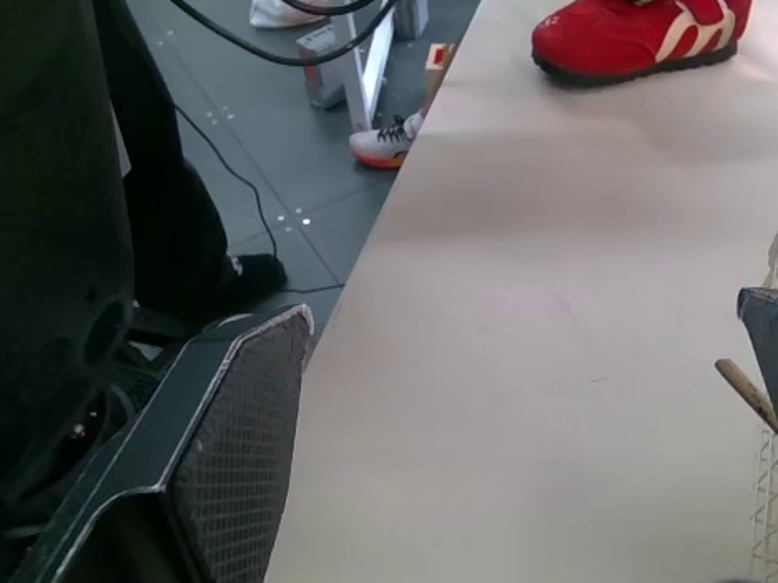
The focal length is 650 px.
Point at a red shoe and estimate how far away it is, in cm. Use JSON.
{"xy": [605, 37], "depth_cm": 42.8}
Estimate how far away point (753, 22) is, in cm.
50.4
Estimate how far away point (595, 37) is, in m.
0.429
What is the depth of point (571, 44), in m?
0.430
